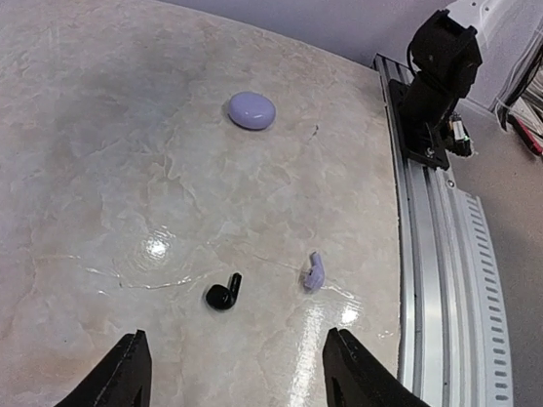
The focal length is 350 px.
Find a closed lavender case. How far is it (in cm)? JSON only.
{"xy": [252, 109], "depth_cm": 33.7}
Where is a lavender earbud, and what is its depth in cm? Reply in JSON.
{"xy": [313, 272], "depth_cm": 23.4}
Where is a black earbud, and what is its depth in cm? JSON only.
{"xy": [222, 294], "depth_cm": 21.3}
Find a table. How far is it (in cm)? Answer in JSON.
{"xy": [65, 139], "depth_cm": 28.4}
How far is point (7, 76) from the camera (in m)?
0.332
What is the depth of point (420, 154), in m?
0.367
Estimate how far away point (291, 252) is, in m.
0.252
